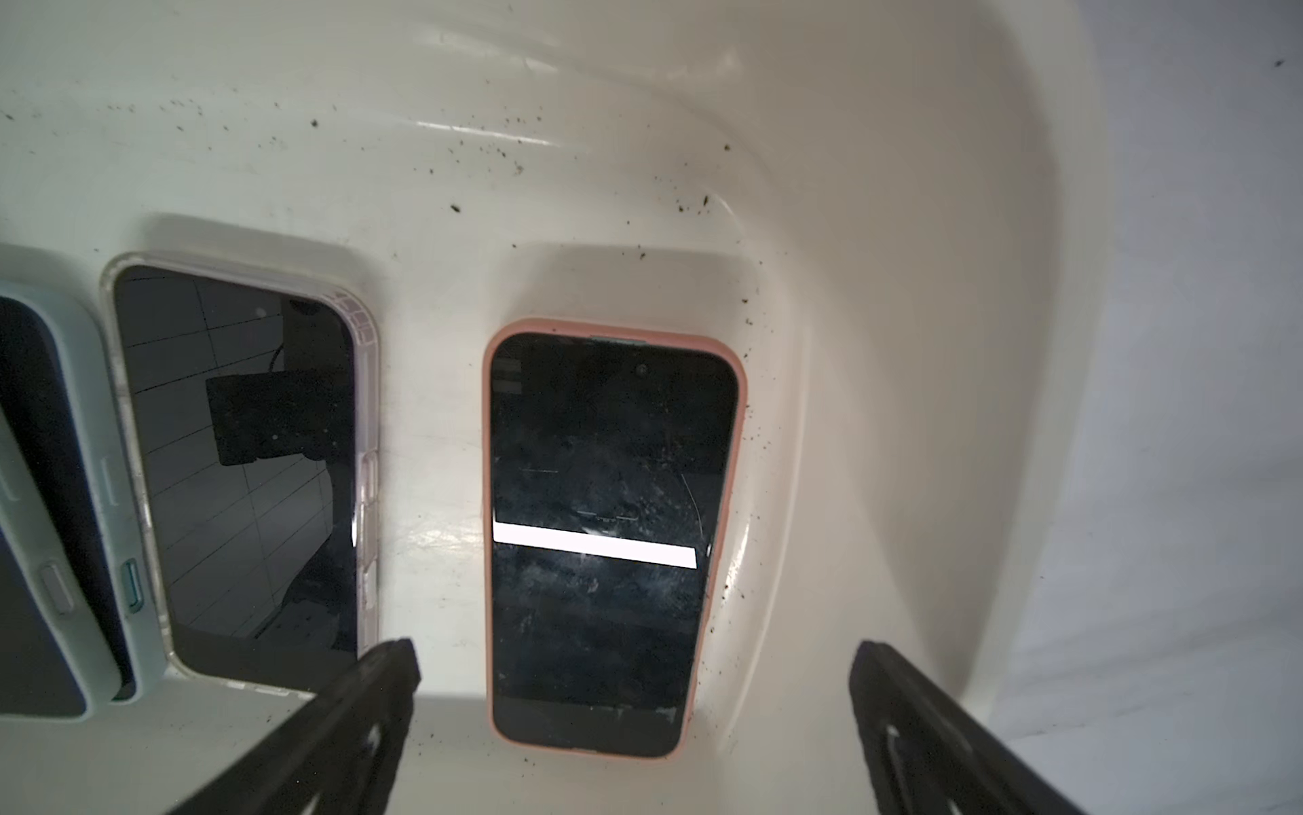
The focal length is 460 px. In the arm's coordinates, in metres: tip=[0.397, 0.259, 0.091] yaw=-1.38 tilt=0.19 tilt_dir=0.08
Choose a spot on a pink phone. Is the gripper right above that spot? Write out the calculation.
Pink phone: pixel (607, 542)
Spot straight below the gripper: (635, 530)
Error right in the picture ≈ -0.009 m
Error up in the picture ≈ -0.004 m
Picture right, in the arm's axes = (cos(yaw), sin(yaw)) = (cos(-1.38), sin(-1.38)) = (0.190, -0.982)
Picture up, in the arm's axes = (-sin(yaw), cos(yaw)) = (0.982, 0.190)
Move = error right · picture right + error up · picture up = -0.009 · (0.190, -0.982) + (-0.004) · (0.982, 0.190) = (-0.006, 0.008) m
New position = tip + move = (0.397, 0.259) + (-0.006, 0.008) = (0.391, 0.267) m
Length of the move = √((-0.006)² + 0.008²) = 0.010 m
Lined up (within 0.02 m)? 0.010 < 0.02, so yes
